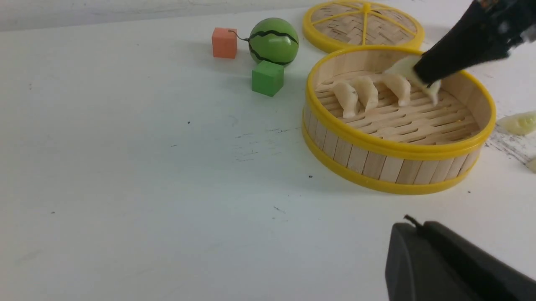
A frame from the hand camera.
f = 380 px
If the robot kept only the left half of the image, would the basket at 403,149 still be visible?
no
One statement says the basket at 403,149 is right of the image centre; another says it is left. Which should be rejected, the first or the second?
the second
